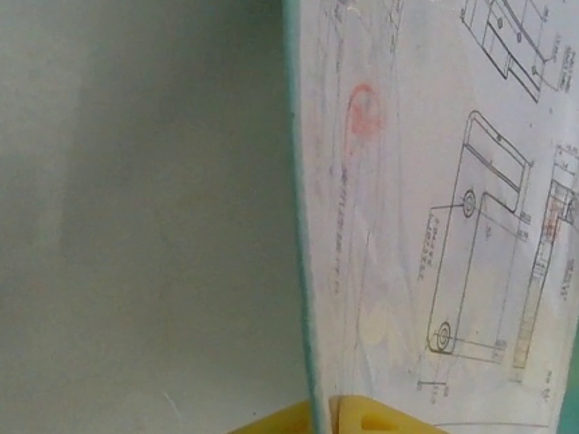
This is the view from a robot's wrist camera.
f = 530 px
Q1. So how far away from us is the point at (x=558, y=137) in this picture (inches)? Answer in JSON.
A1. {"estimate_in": 7.9}

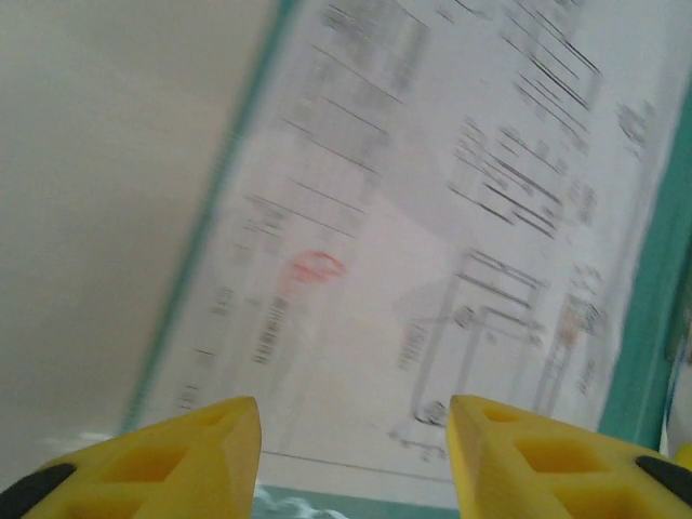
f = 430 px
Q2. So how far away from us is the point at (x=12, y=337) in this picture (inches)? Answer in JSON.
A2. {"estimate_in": 4.4}

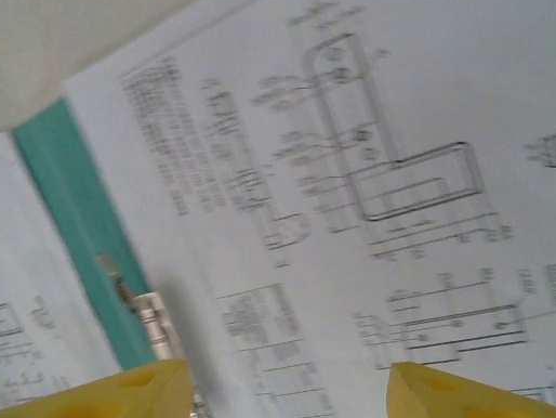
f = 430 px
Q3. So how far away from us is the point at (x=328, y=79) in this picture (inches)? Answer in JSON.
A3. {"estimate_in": 6.0}

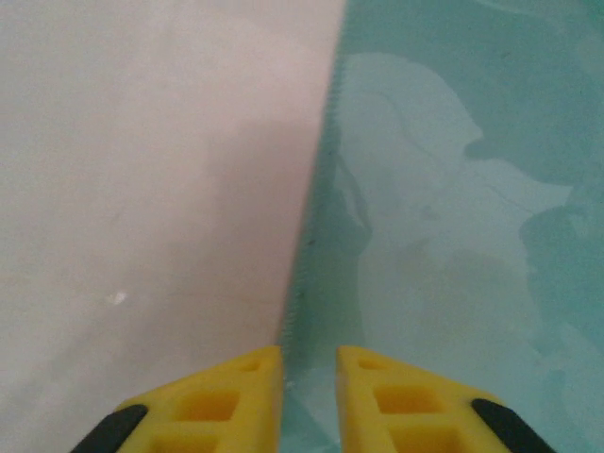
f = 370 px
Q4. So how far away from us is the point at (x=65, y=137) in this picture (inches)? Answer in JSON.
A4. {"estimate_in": 3.8}

